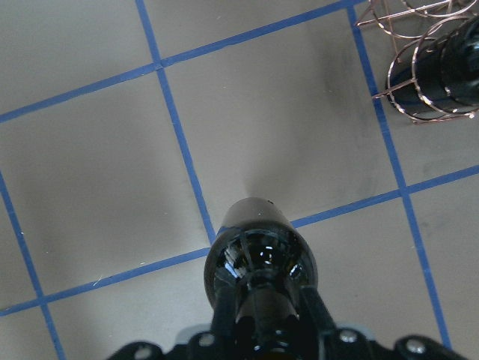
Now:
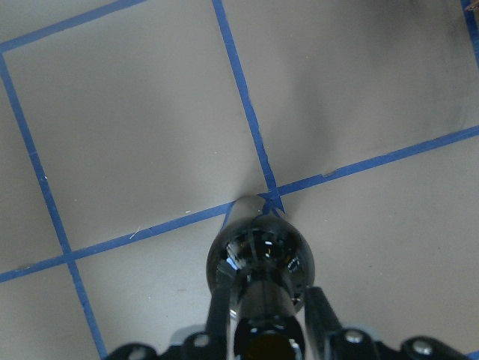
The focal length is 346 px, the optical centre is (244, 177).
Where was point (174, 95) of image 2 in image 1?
[131, 165]
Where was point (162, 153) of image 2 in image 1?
[121, 213]
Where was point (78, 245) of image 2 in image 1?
[50, 290]
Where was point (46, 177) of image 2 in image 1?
[22, 232]
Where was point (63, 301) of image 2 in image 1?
[36, 338]
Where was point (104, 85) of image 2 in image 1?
[72, 156]
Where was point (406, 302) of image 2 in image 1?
hidden
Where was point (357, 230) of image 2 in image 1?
hidden
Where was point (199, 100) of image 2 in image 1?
[152, 170]
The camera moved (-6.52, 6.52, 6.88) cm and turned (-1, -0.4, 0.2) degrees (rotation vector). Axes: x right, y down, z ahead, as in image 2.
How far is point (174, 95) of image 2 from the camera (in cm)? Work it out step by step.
In image 1: (131, 165)
Lens distortion: small
Without the rotation = (131, 165) rotated by (1, 0.4, -0.2) degrees = (134, 159)
Shift in y = 159 - 95 = 64 px
Pixels from centre = 159 - 177 = -18 px
Depth = (focal length * move down - pixels from centre * move ahead) / shift = (346 * 6.52 - (-18) * 6.88) / 64 = (2255.92 - (-123.84)) / 64 = 2379.76 / 64 = 37.2 cm
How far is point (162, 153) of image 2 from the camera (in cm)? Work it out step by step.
In image 1: (121, 213)
Lens distortion: small
Without the rotation = (121, 213) rotated by (1, 0.4, -0.2) degrees = (124, 207)
Shift in y = 207 - 153 = 54 px
Pixels from centre = 207 - 177 = 30 px
Depth = (focal length * move down - pixels from centre * move ahead) / shift = (346 * 6.52 - 30 * 6.88) / 54 = (2255.92 - 206.4) / 54 = 2049.52 / 54 = 38.0 cm
